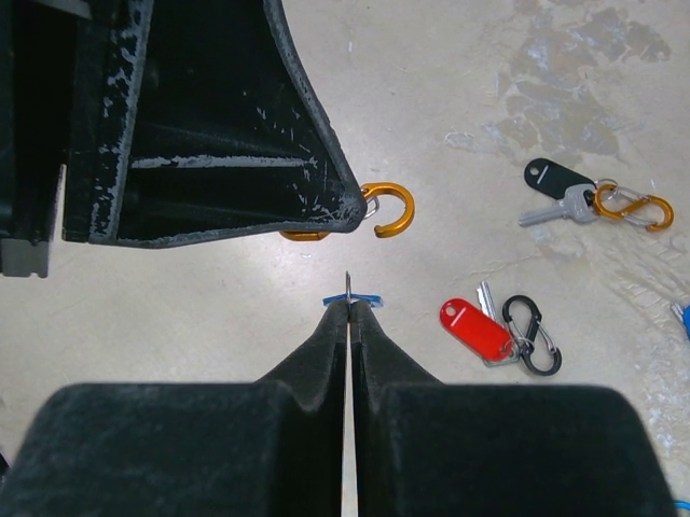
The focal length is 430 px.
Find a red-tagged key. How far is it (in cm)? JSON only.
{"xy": [464, 320], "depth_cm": 26.5}
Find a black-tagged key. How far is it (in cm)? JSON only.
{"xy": [550, 178], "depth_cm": 28.1}
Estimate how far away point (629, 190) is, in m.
0.27
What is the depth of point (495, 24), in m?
0.32
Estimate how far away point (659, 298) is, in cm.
25.9
